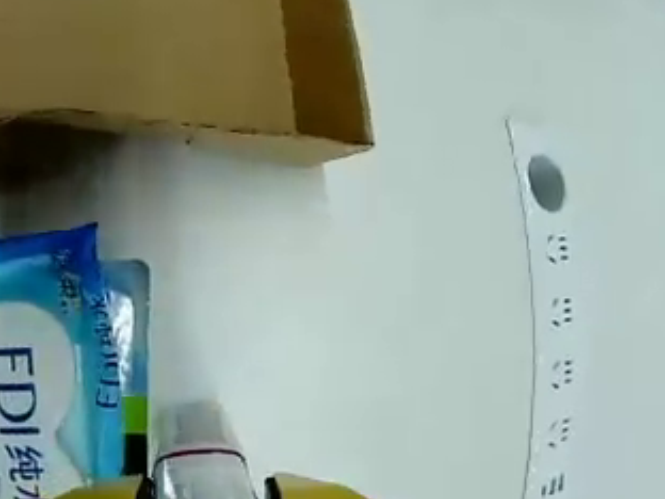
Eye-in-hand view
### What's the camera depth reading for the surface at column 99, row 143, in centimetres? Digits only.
19.3

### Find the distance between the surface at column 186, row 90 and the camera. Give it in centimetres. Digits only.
16.8

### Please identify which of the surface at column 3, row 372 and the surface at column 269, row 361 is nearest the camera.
surface at column 3, row 372

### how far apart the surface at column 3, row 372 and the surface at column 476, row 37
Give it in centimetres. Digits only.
34.8

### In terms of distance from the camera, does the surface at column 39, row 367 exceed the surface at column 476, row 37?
No.

